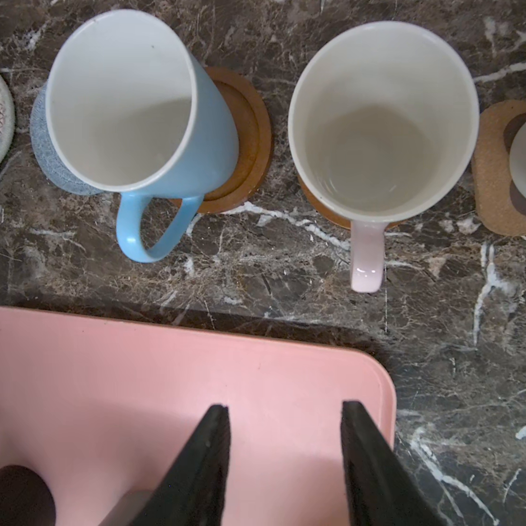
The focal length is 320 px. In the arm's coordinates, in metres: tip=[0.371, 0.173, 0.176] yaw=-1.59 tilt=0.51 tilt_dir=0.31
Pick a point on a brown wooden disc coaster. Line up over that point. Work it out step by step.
Brown wooden disc coaster: at (249, 144)
Going straight down, the gripper lands at: (319, 308)
Error right in the picture ≈ -0.053 m
Error up in the picture ≈ 0.121 m
Picture right, in the arm's axes = (cos(yaw), sin(yaw)) = (cos(-1.59), sin(-1.59)) = (-0.019, -1.000)
Picture up, in the arm's axes = (-sin(yaw), cos(yaw)) = (1.000, -0.019)
Move = error right × picture right + error up × picture up = -0.053 × (-0.019, -1.000) + 0.121 × (1.000, -0.019) = (0.122, 0.051) m
Goal = tip + move = (0.371, 0.173) + (0.122, 0.051) = (0.493, 0.224) m
Distance to move = √(0.122² + 0.051²) = 0.132 m
Lined up already (within 0.02 m)? 0.132 ≥ 0.02, so no
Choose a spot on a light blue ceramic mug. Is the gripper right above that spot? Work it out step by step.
Light blue ceramic mug: at (126, 104)
Going straight down, the gripper lands at: (319, 308)
Error right in the picture ≈ -0.118 m
Error up in the picture ≈ 0.133 m
Picture right, in the arm's axes = (cos(yaw), sin(yaw)) = (cos(-1.59), sin(-1.59)) = (-0.019, -1.000)
Picture up, in the arm's axes = (-sin(yaw), cos(yaw)) = (1.000, -0.019)
Move = error right × picture right + error up × picture up = -0.118 × (-0.019, -1.000) + 0.133 × (1.000, -0.019) = (0.135, 0.115) m
Goal = tip + move = (0.371, 0.173) + (0.135, 0.115) = (0.506, 0.288) m
Distance to move = √(0.135² + 0.115²) = 0.177 m
Lined up (within 0.02 m)? 0.177 ≥ 0.02, so no
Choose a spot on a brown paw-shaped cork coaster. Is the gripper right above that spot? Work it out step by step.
Brown paw-shaped cork coaster: at (494, 203)
Going straight down, the gripper lands at: (319, 308)
Error right in the picture ≈ 0.127 m
Error up in the picture ≈ 0.074 m
Picture right, in the arm's axes = (cos(yaw), sin(yaw)) = (cos(-1.59), sin(-1.59)) = (-0.019, -1.000)
Picture up, in the arm's axes = (-sin(yaw), cos(yaw)) = (1.000, -0.019)
Move = error right × picture right + error up × picture up = 0.127 × (-0.019, -1.000) + 0.074 × (1.000, -0.019) = (0.072, -0.128) m
Goal = tip + move = (0.371, 0.173) + (0.072, -0.128) = (0.443, 0.045) m
Distance to move = √(0.072² + (-0.128)²) = 0.147 m
Lined up (within 0.02 m)? 0.147 ≥ 0.02, so no
